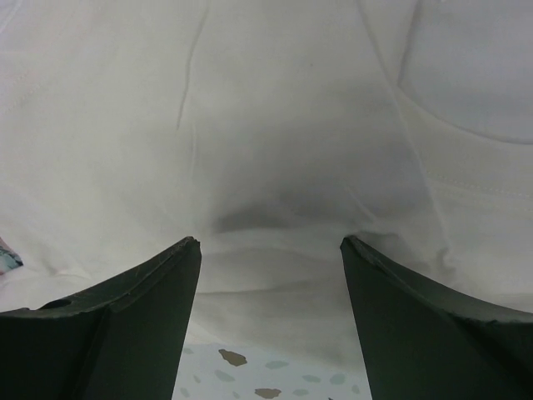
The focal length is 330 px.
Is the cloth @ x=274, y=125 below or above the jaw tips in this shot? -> above
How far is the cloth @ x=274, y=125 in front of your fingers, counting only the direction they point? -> 3.0 centimetres
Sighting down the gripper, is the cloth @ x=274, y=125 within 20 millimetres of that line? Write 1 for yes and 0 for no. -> 0
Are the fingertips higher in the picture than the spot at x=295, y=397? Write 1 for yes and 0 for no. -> 1
